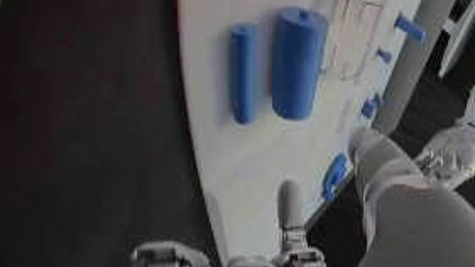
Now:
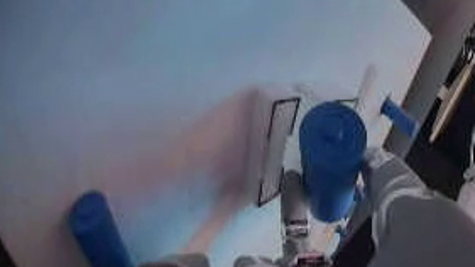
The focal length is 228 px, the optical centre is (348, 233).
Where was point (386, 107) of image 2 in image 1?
[399, 21]
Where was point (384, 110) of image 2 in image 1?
[398, 24]
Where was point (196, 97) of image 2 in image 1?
out of view
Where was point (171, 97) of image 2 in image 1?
out of view
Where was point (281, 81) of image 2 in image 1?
out of view
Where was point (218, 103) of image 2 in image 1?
out of view
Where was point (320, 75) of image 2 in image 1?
out of view
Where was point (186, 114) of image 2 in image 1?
out of view
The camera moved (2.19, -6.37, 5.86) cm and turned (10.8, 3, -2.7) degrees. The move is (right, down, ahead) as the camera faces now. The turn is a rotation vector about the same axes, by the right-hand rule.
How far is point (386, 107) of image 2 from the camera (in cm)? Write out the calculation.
In image 1: (399, 21)
Lens distortion: too large to triangulate
Depth ≈ 23.5 cm
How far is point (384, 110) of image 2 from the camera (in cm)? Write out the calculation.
In image 1: (398, 24)
Lens distortion: too large to triangulate
Depth ≈ 23.8 cm
